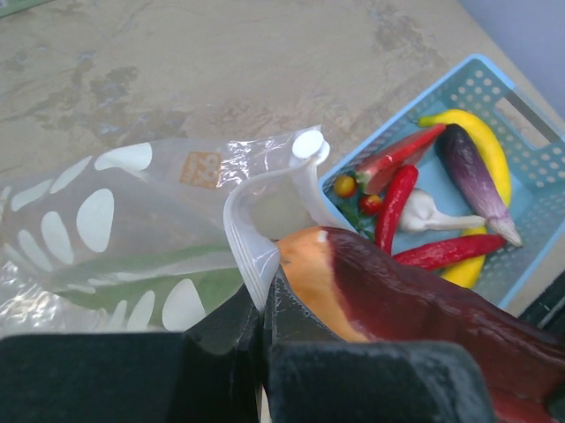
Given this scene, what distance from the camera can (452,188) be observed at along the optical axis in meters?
0.447

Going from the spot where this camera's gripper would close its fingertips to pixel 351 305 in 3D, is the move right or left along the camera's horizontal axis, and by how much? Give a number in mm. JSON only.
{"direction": "right", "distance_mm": 40}

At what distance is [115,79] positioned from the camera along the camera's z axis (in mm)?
411

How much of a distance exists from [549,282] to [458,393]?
53.0cm

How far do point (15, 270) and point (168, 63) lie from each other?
289 millimetres

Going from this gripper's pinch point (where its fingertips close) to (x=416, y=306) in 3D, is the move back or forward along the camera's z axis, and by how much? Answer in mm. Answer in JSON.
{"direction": "forward", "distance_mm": 24}

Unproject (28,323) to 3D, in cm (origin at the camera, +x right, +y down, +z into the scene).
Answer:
(-22.7, 9.6, 29.8)

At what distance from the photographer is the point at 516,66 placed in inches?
22.13

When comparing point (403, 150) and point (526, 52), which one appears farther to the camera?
point (526, 52)

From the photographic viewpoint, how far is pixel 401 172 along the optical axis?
39.8 cm

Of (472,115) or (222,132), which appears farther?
(472,115)

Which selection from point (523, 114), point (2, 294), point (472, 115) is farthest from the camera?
point (472, 115)

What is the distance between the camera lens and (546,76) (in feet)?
1.797

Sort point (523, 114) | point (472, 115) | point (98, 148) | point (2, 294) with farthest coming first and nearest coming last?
point (472, 115)
point (523, 114)
point (98, 148)
point (2, 294)

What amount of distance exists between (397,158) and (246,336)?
341mm

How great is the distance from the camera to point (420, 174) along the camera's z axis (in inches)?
17.54

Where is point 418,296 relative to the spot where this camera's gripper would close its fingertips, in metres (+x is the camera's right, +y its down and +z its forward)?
(0.075, 0.017, 0.026)

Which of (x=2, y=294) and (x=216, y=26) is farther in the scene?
(x=216, y=26)

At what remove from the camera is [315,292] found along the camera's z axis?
0.548ft

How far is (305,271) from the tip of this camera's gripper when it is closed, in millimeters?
27

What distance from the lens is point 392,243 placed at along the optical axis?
1.239ft

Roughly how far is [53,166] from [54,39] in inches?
6.62

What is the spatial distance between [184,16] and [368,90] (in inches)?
10.56

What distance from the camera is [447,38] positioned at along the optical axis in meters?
0.531

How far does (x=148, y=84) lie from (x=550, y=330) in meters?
0.581

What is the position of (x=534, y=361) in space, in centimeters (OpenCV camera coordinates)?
(12.1, 7.2, 16.6)

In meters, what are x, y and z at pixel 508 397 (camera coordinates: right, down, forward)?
(0.111, 0.092, 0.170)
